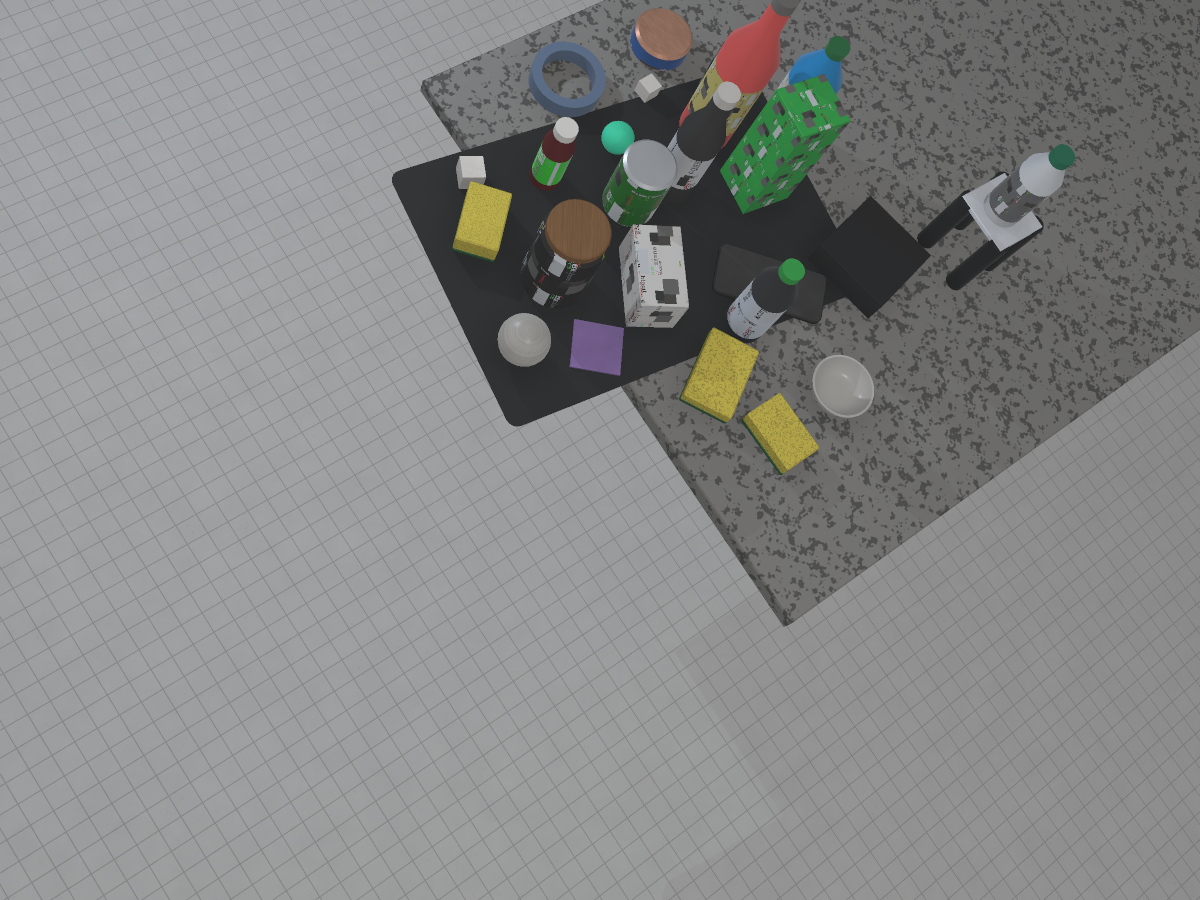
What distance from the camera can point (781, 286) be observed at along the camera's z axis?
1.654 metres

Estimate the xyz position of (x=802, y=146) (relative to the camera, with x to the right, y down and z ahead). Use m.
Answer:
(0.258, -0.387, 1.691)

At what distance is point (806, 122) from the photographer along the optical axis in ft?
5.463

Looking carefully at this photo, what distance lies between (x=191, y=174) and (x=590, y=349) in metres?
1.123

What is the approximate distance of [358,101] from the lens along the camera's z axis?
8.544 feet

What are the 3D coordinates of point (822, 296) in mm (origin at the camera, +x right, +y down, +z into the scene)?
(308, -212, 1833)

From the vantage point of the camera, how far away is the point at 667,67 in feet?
6.156

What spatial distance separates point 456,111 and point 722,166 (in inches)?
14.91

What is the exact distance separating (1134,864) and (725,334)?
1.507 meters

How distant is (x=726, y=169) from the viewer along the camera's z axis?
184.3 cm

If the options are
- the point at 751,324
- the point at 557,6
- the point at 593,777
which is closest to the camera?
the point at 751,324

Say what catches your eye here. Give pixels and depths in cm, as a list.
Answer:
- can (661, 39): 186.1 cm
- bottle (745, 63): 168.1 cm

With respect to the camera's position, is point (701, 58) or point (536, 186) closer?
point (536, 186)

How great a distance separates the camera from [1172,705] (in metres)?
2.676

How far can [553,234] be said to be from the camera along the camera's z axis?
159.4 cm

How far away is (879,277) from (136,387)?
1.302 meters

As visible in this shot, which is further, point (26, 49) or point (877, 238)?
point (26, 49)

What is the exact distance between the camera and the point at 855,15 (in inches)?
79.22
